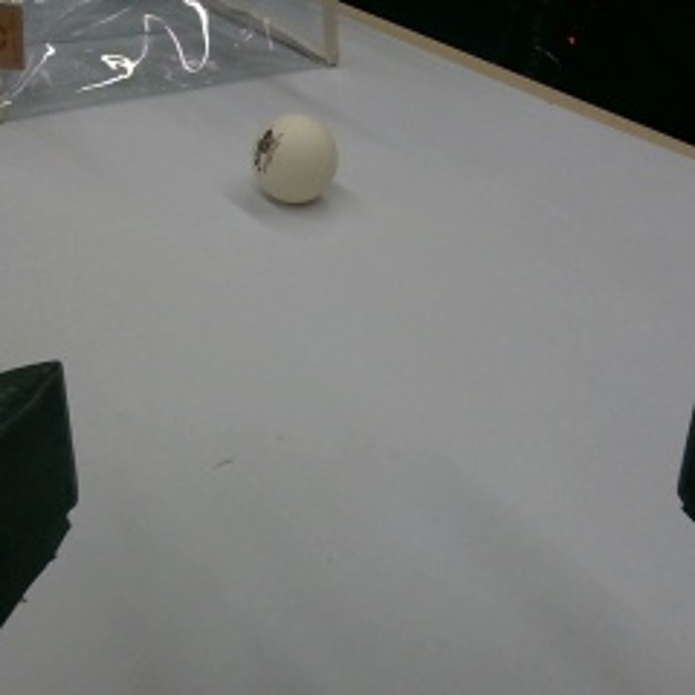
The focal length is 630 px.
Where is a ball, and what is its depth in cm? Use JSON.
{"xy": [299, 160], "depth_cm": 27.8}
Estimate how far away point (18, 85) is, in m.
0.366
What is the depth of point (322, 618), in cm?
15.2
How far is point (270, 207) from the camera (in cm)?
29.6
